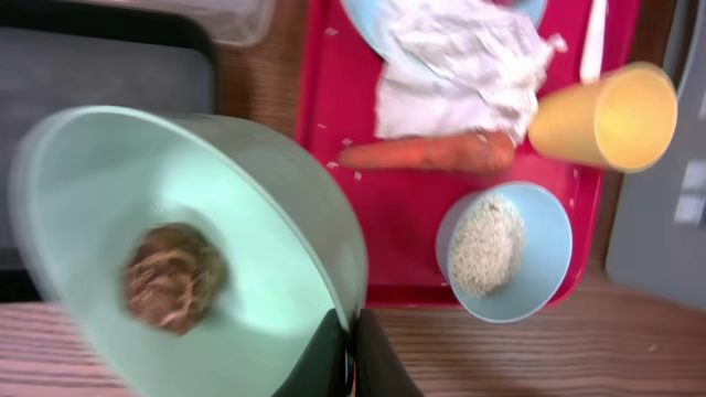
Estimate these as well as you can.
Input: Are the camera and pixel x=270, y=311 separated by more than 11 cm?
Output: yep
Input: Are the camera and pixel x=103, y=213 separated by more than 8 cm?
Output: yep
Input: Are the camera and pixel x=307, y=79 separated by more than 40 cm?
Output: nope
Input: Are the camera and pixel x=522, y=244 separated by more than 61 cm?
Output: nope
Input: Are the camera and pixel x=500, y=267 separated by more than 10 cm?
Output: yep
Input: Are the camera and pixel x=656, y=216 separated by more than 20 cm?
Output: yep
